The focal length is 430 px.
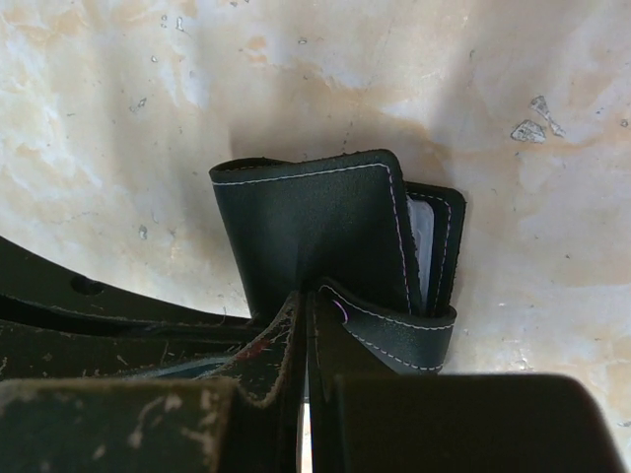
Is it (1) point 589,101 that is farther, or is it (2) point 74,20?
(2) point 74,20

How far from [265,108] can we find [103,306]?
8.1 centimetres

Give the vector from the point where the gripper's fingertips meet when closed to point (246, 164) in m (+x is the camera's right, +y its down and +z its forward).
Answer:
(-0.022, -0.047, 0.002)

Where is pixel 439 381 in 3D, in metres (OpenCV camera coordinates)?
(0.010, 0.011, 0.033)

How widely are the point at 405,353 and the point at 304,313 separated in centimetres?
3.9

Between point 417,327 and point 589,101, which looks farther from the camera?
point 417,327

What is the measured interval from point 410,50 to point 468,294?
0.077 meters

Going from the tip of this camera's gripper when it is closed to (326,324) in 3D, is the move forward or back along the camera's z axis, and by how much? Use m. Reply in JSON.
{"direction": "back", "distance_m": 0.041}

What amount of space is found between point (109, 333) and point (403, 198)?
9.7 centimetres

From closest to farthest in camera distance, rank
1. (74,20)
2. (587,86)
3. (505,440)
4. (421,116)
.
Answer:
(505,440) → (587,86) → (421,116) → (74,20)

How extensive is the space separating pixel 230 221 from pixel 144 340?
0.159 feet

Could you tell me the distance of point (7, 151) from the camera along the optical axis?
23.1 centimetres

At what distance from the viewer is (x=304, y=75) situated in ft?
0.426

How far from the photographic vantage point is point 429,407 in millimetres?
32

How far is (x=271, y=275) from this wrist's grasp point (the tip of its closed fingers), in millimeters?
17

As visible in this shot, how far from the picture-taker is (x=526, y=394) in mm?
33

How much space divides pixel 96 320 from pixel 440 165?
11.1 cm

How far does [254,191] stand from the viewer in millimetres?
140

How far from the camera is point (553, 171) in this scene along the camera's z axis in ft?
0.359

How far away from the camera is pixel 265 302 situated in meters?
0.163

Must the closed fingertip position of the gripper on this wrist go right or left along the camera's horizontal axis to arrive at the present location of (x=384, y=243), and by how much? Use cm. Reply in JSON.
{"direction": "right", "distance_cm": 2.2}

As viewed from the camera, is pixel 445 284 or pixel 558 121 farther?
pixel 445 284

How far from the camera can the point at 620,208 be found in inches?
4.18

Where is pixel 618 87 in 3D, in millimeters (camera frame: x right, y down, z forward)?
(69, -34, 95)

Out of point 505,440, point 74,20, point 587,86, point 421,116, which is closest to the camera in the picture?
point 505,440

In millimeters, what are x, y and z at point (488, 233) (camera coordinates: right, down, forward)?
(51, -1, 125)

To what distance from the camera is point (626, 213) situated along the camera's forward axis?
10.6 centimetres
